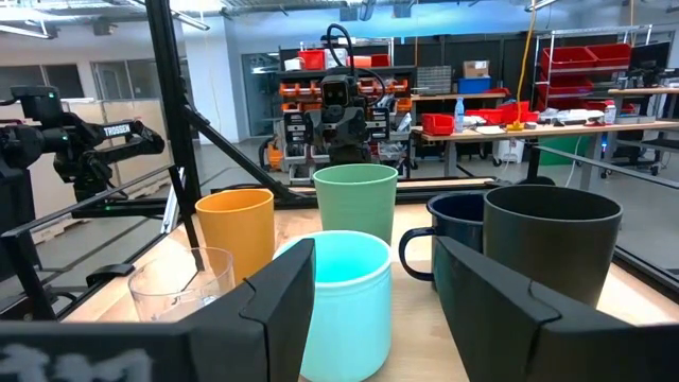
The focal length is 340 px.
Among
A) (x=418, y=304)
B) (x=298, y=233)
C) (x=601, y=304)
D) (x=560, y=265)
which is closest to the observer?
(x=560, y=265)

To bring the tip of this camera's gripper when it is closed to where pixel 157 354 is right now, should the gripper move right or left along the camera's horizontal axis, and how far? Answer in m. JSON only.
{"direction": "left", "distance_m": 0.030}

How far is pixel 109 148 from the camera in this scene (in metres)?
0.755

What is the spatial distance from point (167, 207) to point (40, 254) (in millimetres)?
2799

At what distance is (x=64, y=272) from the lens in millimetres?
2260

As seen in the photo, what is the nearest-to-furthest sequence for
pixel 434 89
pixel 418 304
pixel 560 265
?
pixel 560 265
pixel 418 304
pixel 434 89

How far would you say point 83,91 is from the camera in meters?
4.656

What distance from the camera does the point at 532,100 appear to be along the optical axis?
453.4cm

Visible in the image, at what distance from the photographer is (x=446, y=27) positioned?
4827 millimetres

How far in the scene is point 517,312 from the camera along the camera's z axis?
6.3 cm

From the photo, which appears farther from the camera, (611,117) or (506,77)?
(506,77)

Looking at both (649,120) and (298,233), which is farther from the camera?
(649,120)

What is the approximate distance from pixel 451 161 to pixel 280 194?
2.145 metres

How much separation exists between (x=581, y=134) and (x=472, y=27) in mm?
3162

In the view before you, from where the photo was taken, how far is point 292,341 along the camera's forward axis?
0.251 feet

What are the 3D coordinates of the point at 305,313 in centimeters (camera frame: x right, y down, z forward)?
(-0.9, 3.1, 8.7)

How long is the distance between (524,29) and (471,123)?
3.317 metres

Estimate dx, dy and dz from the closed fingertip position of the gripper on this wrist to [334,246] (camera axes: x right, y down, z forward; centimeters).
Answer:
(-1.5, 2.6, 17.6)

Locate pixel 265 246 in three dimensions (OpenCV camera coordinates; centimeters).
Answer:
(-7.8, 5.6, 35.7)

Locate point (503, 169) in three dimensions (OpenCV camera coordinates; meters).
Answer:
(2.059, -0.298, 4.320)

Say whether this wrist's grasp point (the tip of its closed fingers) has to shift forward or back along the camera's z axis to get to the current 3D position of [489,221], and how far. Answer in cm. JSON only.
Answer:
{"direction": "forward", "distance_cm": 11.2}

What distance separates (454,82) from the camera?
14.716 ft

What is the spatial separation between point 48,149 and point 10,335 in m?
0.833

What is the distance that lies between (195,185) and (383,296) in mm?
648

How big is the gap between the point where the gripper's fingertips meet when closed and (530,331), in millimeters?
55

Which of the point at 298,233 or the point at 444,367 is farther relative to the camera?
the point at 298,233

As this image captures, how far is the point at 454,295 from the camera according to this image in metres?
0.089
